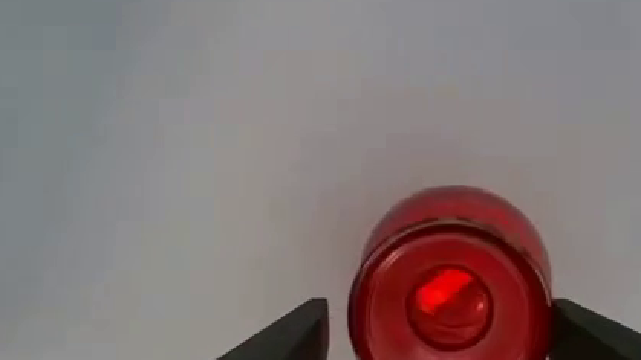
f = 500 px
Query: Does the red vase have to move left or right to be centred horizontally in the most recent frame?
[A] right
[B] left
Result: B
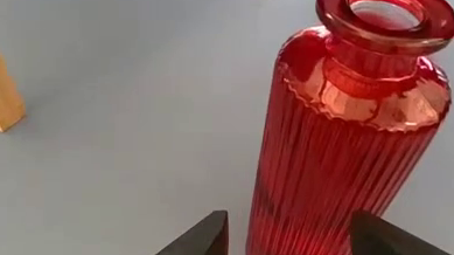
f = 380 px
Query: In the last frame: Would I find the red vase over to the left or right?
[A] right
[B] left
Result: A
